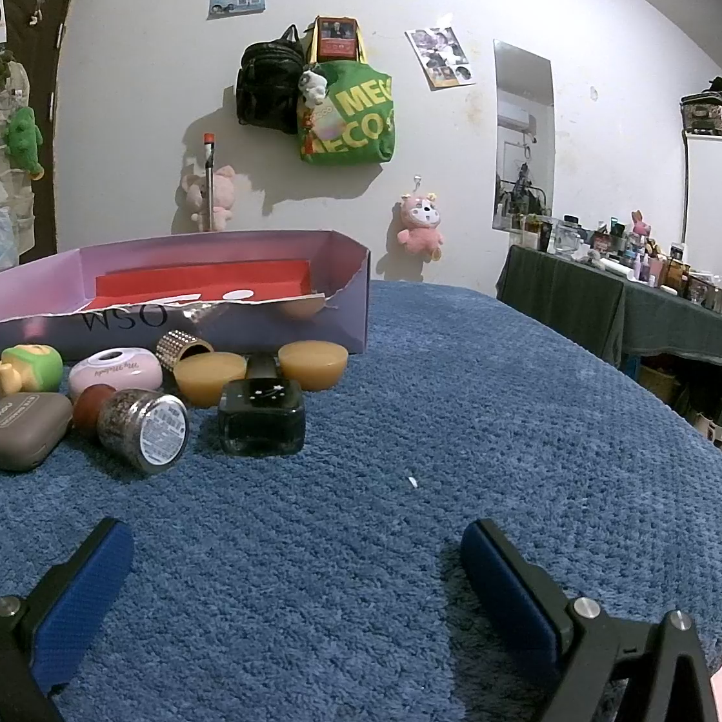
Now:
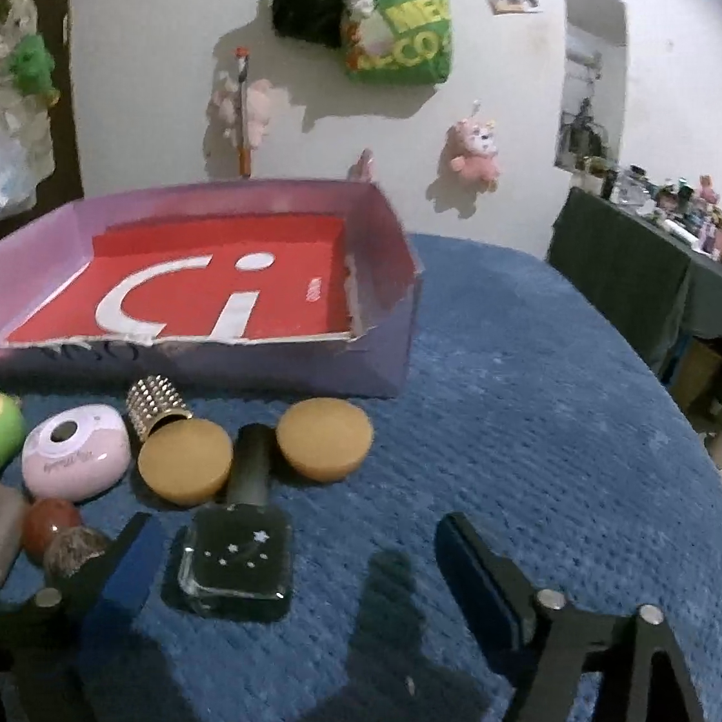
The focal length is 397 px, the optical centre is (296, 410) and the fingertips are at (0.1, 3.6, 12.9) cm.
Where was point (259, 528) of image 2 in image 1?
[276, 383]
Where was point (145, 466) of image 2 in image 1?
[179, 373]
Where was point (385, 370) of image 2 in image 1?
[352, 330]
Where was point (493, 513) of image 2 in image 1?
[448, 400]
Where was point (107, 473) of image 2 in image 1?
[147, 381]
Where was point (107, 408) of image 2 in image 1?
[143, 349]
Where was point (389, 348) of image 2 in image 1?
[353, 312]
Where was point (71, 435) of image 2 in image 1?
[117, 356]
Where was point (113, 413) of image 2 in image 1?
[149, 351]
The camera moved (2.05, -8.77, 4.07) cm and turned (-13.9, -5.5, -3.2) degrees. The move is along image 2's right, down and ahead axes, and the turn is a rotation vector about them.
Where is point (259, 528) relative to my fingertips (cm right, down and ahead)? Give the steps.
In image 1: (276, 383)
Lens distortion: small
With the camera's turn undone = (276, 383) rotated by (13.9, 5.5, 3.2) degrees = (319, 283)
Shift in y = 283 − 528 = -245 px
Pixels from centre = 283 − 410 = -127 px
Depth = (focal length × move down − pixels from centre × move ahead) ÷ shift = (397 × (-8.77) − (-127) × 4.07) ÷ (-245) = (-3481.69 − (-516.89)) ÷ (-245) = -2964.8 ÷ (-245) = 12.1 cm
Right of the camera = (x − centre x) × depth ÷ focal length = (259 − 296) × 12.1 ÷ 397 = -1.1 cm
Down from the camera = (y − centre y) × depth ÷ focal length = (528 − 410) × 12.1 ÷ 397 = 3.6 cm
Offset = (right, down, depth) − fingertips = (-1.1, 3.6, 12.1) − (0.1, 3.6, 12.9) = (-1.2, 0.0, -0.8) cm
If I closed now, would that point be between the fingertips? yes
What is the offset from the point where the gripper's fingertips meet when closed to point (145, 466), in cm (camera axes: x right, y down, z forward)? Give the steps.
In image 1: (179, 373)
Lens distortion: small
With the camera's turn undone = (179, 373) rotated by (13.9, 5.5, 3.2) degrees = (219, 268)
Shift in y = 268 − 466 = -198 px
Pixels from centre = 268 − 410 = -142 px
Depth = (focal length × move down − pixels from centre × move ahead) ÷ shift = (397 × (-8.77) − (-142) × 4.07) ÷ (-198) = (-3481.69 − (-577.94)) ÷ (-198) = -2903.75 ÷ (-198) = 14.7 cm
Right of the camera ≈ -5.9 cm
Down from the camera ≈ 2.2 cm
Offset = (right, down, depth) − fingertips = (-5.9, 2.2, 14.7) − (0.1, 3.6, 12.9) = (-6.0, -1.4, 1.8) cm
If I closed now, would that point be between the fingertips? no
